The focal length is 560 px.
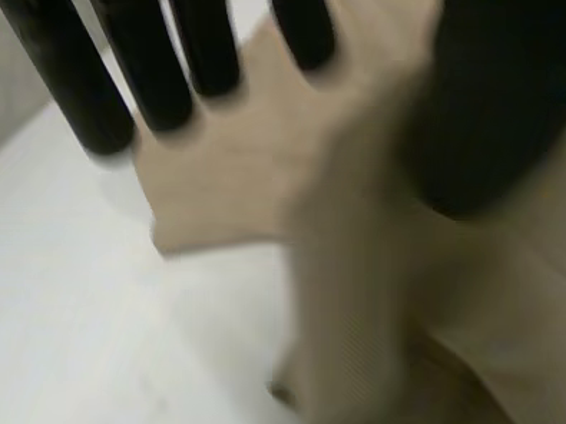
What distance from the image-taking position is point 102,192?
19.80 inches

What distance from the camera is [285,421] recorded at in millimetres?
262

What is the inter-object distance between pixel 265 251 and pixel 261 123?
0.12 m

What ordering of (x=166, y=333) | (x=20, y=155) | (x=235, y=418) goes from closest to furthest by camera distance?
(x=235, y=418) < (x=166, y=333) < (x=20, y=155)

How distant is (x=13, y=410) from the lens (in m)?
0.37

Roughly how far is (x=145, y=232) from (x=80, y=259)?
0.219 ft

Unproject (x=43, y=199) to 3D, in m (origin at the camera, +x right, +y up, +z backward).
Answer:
(-0.242, 0.012, -0.563)

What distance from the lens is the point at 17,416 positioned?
14.29 inches

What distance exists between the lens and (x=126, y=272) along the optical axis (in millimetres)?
400

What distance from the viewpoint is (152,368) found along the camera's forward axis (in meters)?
0.33

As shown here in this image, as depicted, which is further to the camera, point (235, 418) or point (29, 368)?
point (29, 368)

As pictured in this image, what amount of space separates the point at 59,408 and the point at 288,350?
6.37 inches

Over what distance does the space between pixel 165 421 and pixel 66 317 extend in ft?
0.48

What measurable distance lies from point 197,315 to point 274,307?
0.180 ft

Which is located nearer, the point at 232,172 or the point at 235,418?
the point at 235,418

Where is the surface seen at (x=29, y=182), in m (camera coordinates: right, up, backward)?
(-0.283, 0.033, -0.620)

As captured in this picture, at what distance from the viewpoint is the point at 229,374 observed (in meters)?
0.29

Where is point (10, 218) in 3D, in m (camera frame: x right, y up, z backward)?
(-0.284, -0.007, -0.580)

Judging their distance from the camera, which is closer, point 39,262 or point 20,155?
point 39,262

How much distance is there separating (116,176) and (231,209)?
0.17m

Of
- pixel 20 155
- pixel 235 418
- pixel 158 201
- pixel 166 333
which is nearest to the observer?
pixel 235 418

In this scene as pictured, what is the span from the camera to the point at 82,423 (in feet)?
1.08

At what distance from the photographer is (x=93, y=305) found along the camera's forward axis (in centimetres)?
39.6
